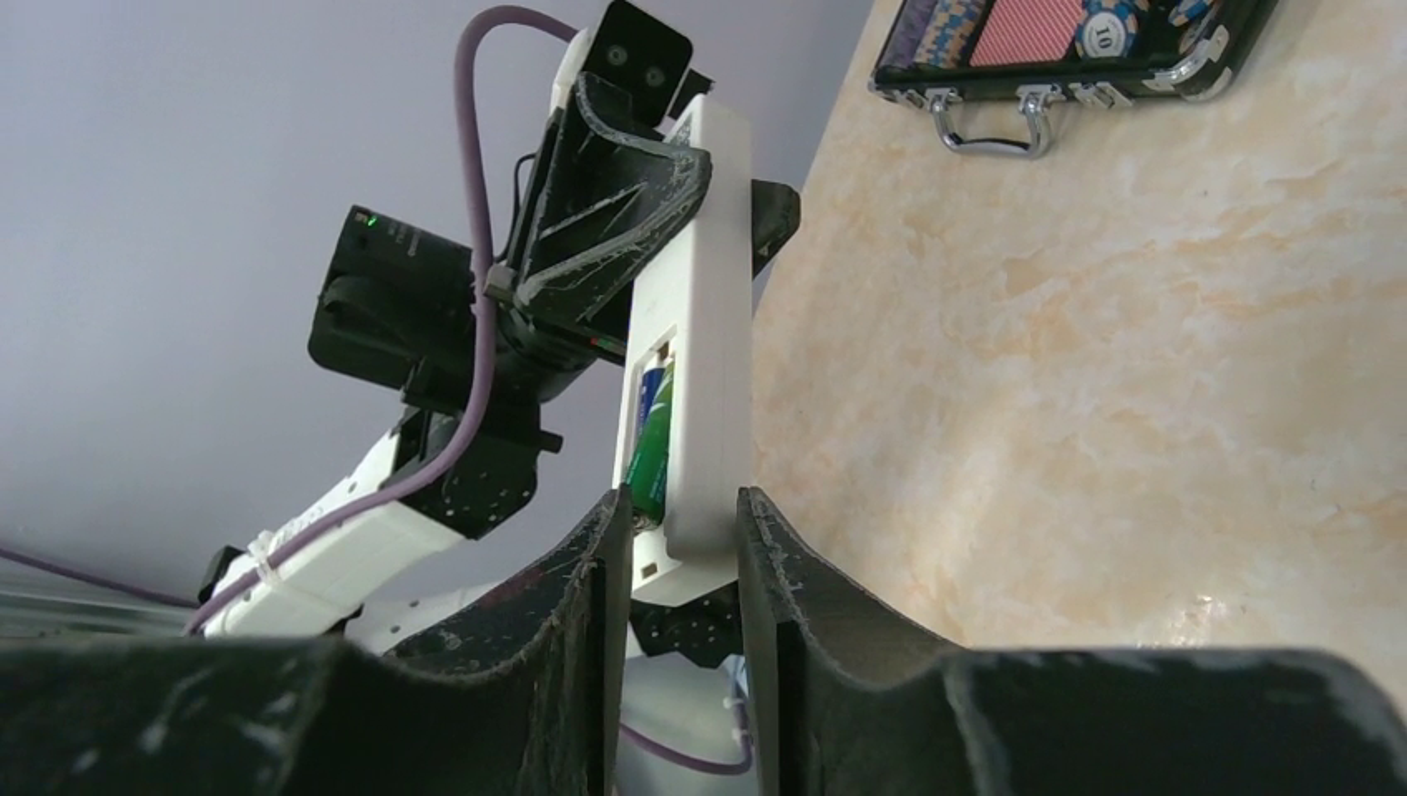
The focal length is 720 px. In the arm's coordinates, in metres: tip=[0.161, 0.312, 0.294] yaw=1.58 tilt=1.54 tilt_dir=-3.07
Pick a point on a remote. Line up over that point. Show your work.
Remote: at (710, 317)
Going straight down, the gripper lands at: (1345, 684)
Gap right in the picture ≈ 0.006 m (measured in the arm's xy plane; from this camera angle, the point appears left of the landing spot)
Gap up in the picture ≈ 0.048 m
Picture right, in the arm's axes = (cos(yaw), sin(yaw)) = (cos(1.58), sin(1.58)) = (-0.009, 1.000)
Picture up, in the arm's axes = (-sin(yaw), cos(yaw)) = (-1.000, -0.009)
Move = gap right * picture right + gap up * picture up = 0.006 * (-0.009, 1.000) + 0.048 * (-1.000, -0.009) = (-0.048, 0.006) m
Target = tip + move = (0.161, 0.312) + (-0.048, 0.006) = (0.113, 0.318) m
Distance to move = sqrt((-0.048)^2 + 0.006^2) = 0.048 m
Lined up to begin with (within 0.02 m)? 0.048 >= 0.02, so no
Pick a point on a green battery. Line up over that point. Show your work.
Green battery: at (647, 450)
Going straight down, the gripper lands at: (1345, 684)
Gap right in the picture ≈ -0.009 m
Gap up in the picture ≈ 0.016 m
Picture right, in the arm's axes = (cos(yaw), sin(yaw)) = (cos(1.58), sin(1.58)) = (-0.009, 1.000)
Picture up, in the arm's axes = (-sin(yaw), cos(yaw)) = (-1.000, -0.009)
Move = gap right * picture right + gap up * picture up = -0.009 * (-0.009, 1.000) + 0.016 * (-1.000, -0.009) = (-0.016, -0.009) m
Target = tip + move = (0.161, 0.312) + (-0.016, -0.009) = (0.145, 0.303) m
Distance to move = sqrt((-0.016)^2 + (-0.009)^2) = 0.018 m
Lined up to begin with (within 0.02 m)? 0.018 < 0.02, so yes
